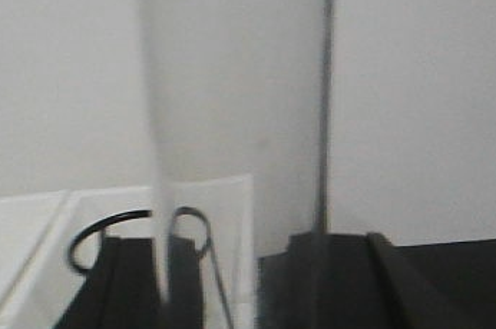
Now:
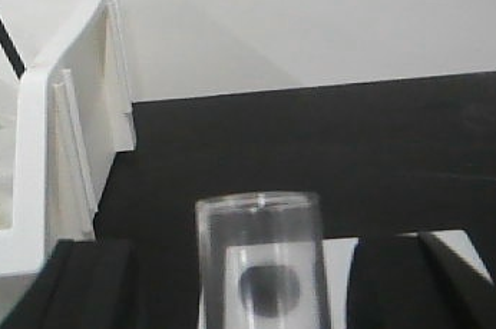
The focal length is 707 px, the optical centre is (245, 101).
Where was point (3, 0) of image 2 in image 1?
hidden
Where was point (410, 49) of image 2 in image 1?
[487, 214]
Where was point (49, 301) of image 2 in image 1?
on the gripper
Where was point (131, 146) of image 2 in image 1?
hidden
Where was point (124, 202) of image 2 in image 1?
out of view
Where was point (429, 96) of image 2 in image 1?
out of view
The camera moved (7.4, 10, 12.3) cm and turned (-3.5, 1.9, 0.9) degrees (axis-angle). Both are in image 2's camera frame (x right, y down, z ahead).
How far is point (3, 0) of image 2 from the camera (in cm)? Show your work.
Same point in image 1: hidden, so can't triangulate
Depth by eye ≈ 45.7 cm
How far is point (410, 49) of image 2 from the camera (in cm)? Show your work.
Same point in image 1: (487, 214)
Lens distortion: small
Without the rotation = (487, 214) rotated by (3.5, -1.9, -0.9) degrees = (461, 166)
Shift in y = 166 − 49 = 117 px
Pixels from centre = 166 − 101 = 65 px
Depth = (focal length × move down − pixels from centre × move ahead) / shift = (707 × 10 − 65 × 12.3) / 117 = (7070 − 799.5) / 117 = 6270.5 / 117 = 53.6 cm
